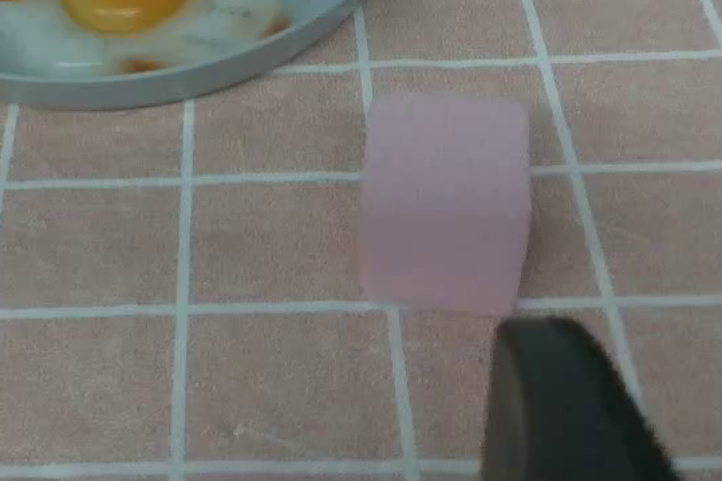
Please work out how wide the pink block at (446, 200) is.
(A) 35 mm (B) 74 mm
(A) 35 mm
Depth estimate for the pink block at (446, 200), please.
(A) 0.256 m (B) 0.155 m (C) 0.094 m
(A) 0.256 m
